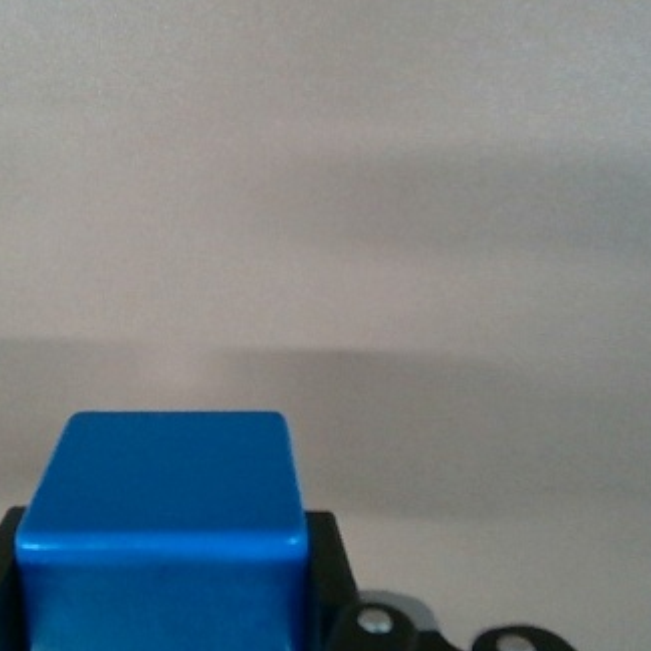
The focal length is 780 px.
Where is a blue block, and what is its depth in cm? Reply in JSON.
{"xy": [163, 533], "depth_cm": 13.5}
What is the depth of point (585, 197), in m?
0.250
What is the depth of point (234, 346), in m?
0.262
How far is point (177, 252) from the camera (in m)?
0.255
